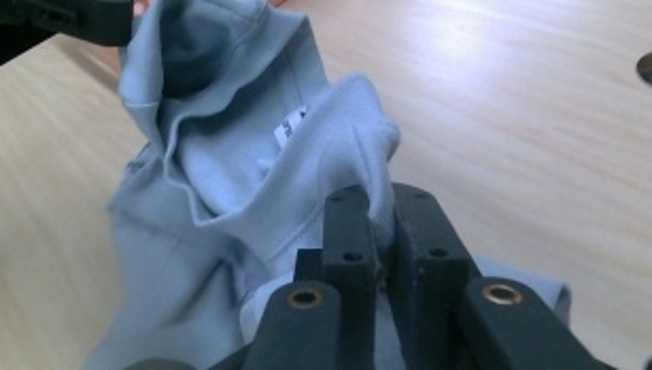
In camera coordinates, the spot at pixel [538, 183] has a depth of 0.272 m.
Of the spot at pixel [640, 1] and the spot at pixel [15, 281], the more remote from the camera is the spot at pixel [640, 1].
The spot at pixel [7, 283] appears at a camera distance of 0.306 m.
